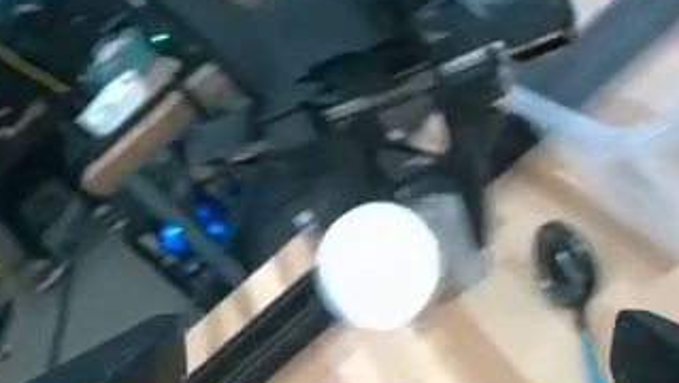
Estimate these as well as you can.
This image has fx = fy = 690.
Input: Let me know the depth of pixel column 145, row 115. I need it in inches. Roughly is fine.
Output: 76 in
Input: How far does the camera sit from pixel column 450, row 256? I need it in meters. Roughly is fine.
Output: 0.29 m
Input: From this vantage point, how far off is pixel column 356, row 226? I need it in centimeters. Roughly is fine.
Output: 25 cm
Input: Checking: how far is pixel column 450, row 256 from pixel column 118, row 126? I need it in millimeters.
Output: 1900 mm
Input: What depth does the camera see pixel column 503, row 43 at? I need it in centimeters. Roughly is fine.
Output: 28 cm
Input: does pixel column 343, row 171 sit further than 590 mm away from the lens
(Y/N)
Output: N
